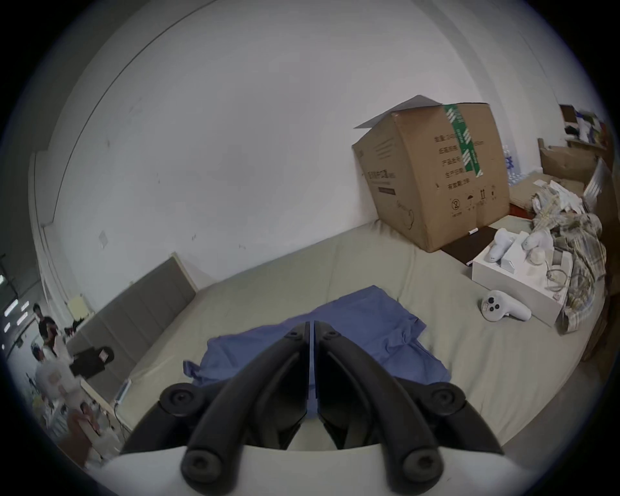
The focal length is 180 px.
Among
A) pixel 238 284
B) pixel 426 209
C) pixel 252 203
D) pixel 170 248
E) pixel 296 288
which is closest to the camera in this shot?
pixel 426 209

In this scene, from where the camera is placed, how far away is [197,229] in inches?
45.92

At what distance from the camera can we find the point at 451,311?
0.32 m

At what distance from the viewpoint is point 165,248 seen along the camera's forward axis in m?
1.22

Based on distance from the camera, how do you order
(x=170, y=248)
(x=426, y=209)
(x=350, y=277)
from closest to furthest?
(x=426, y=209) → (x=350, y=277) → (x=170, y=248)

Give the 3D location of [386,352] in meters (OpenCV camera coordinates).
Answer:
(0.152, 0.206, 0.306)

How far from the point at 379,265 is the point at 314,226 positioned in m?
0.62

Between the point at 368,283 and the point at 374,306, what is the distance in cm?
12.5

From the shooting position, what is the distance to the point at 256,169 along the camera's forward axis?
1032mm

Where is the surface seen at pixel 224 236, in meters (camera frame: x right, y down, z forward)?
(-0.596, -0.079, 1.188)

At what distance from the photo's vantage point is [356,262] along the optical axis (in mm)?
705

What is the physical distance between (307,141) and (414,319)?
1039 millimetres

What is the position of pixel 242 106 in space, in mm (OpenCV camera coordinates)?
(-420, -892, 877)

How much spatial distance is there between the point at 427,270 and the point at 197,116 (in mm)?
1536

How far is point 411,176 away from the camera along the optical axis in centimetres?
47.4

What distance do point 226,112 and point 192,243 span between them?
955 mm

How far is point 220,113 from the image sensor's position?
885 millimetres

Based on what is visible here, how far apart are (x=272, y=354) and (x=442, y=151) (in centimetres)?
67.0

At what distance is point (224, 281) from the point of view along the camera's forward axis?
1121 mm

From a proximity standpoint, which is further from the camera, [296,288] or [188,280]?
[188,280]

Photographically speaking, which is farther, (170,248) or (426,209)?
(170,248)

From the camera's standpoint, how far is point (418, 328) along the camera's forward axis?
0.32 meters

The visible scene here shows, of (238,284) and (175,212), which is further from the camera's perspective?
(175,212)
